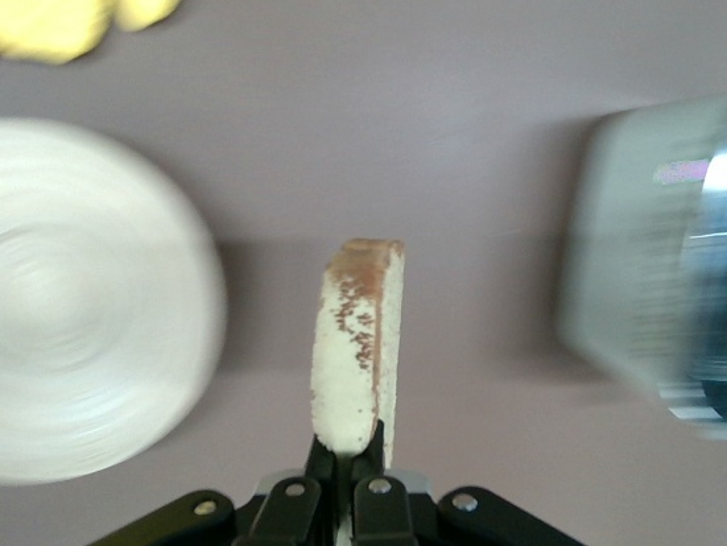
est. distance the toast @ (358, 344) to the toaster @ (695, 259) (m) ... 0.306
depth gap the plate @ (63, 305) vs the toast @ (358, 344) (m) ... 0.315
distance camera to the toaster @ (695, 259) (m) ... 0.338
point-to-point distance point (672, 108)–the plate @ (63, 305) (m) ... 0.537
point (405, 61) or point (703, 170) farther away ... point (405, 61)
